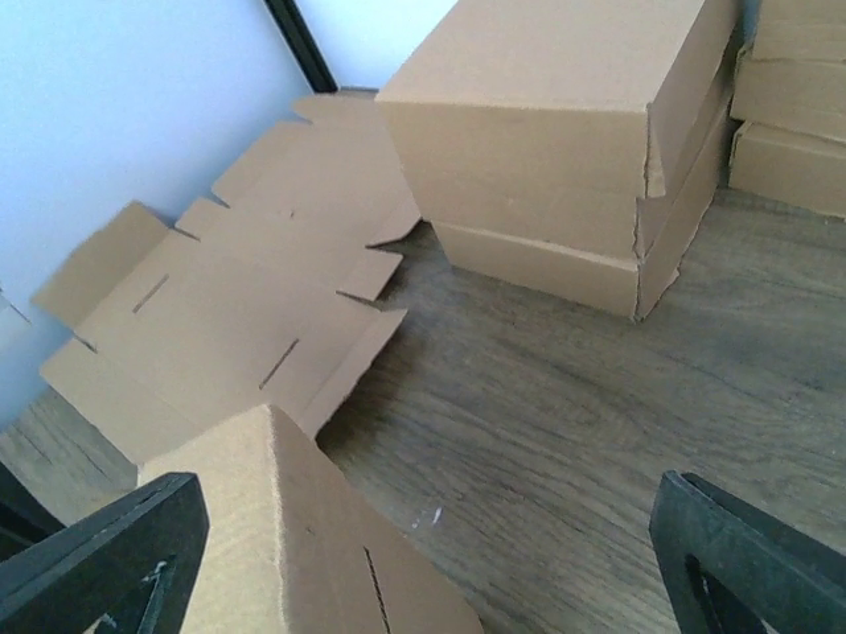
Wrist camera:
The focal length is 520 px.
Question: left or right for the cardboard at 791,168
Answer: Right, as far as I can tell.

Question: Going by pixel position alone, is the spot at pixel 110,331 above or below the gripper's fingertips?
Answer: In the 2D image, the spot at pixel 110,331 is above the gripper's fingertips.

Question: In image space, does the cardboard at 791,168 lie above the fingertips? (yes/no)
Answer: Yes.

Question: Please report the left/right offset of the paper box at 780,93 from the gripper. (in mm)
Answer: It's 258 millimetres right.

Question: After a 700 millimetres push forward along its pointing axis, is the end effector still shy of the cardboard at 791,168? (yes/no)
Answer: No.

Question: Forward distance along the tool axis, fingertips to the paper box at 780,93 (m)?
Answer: 0.341 metres in the pointing direction.

